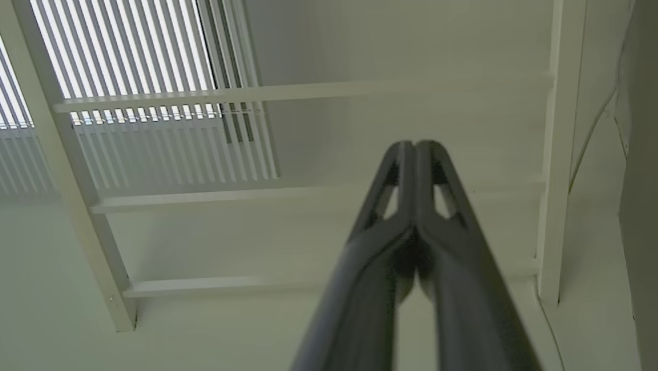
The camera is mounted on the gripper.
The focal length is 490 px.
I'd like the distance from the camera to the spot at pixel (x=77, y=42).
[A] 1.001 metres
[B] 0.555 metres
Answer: A
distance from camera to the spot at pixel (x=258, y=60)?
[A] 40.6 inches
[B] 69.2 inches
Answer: A
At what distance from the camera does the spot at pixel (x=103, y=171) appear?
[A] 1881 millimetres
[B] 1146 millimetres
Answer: B
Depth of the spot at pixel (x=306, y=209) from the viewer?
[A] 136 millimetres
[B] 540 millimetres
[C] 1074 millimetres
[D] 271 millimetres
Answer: C
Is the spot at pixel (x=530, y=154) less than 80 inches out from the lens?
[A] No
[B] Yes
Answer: B
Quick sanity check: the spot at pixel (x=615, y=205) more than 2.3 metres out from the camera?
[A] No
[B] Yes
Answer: A
